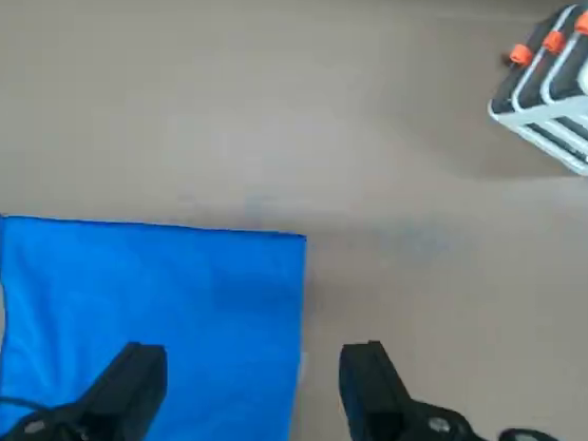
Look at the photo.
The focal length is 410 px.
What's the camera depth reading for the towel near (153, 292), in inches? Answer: Approximately 19.7 inches.
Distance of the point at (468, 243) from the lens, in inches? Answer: Approximately 20.9 inches.
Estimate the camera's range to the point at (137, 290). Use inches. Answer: Approximately 19.7 inches.
